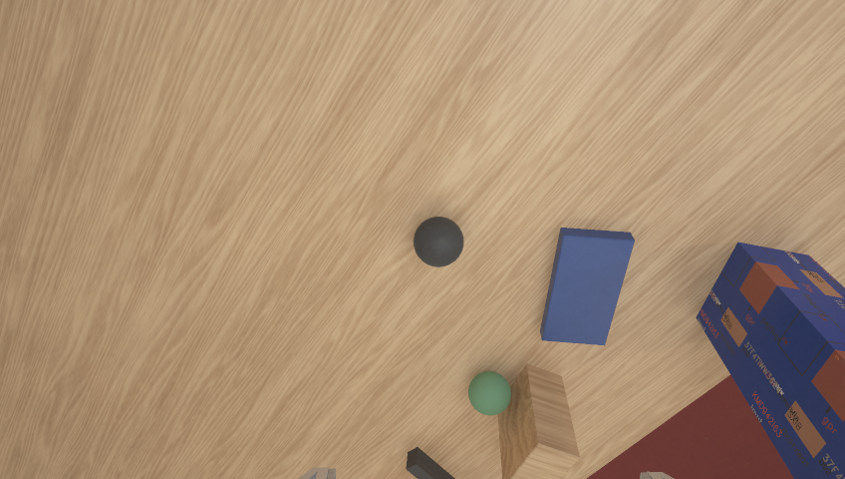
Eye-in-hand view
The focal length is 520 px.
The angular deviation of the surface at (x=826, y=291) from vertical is 0 deg.
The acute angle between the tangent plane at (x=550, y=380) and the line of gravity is 0 deg.
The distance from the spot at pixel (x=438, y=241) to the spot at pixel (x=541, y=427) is 7 inches.
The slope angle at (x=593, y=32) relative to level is 0 deg.
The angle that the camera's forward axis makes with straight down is 30 deg.
